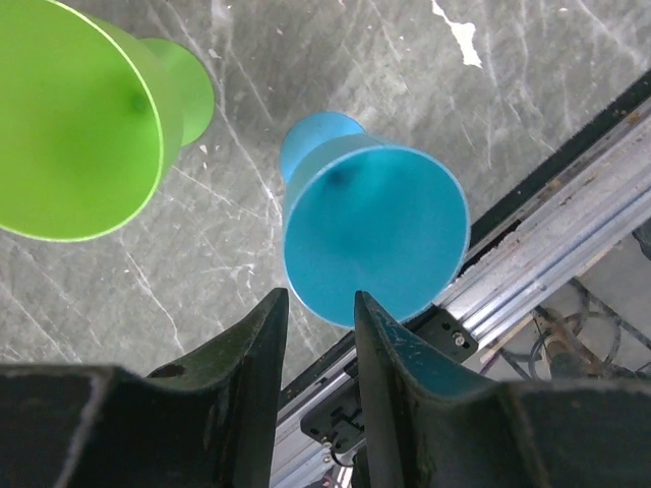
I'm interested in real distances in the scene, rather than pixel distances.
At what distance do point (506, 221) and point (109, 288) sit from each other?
1.180 feet

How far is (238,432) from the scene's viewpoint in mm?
79

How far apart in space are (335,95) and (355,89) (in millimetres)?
16

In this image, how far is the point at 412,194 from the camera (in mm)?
206

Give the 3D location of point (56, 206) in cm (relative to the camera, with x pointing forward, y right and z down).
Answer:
(16.5, -11.2, -1.7)

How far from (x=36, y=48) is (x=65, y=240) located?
7.9cm

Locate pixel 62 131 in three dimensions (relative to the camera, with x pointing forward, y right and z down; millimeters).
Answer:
(194, -129, -57)

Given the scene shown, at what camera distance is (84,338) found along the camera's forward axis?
0.358 meters

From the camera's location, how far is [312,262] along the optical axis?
202 millimetres

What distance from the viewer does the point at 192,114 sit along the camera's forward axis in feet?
0.952

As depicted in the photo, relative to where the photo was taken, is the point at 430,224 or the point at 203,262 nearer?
the point at 430,224

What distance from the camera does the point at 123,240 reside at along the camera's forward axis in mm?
325

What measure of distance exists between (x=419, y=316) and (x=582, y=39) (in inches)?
10.44

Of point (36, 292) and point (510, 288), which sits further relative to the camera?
point (510, 288)

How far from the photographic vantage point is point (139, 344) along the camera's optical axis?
1.206 feet

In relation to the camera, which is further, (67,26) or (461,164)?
(461,164)

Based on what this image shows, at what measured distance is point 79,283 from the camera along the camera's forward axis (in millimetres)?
335

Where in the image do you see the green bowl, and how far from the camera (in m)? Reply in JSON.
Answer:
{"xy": [71, 133], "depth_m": 0.200}
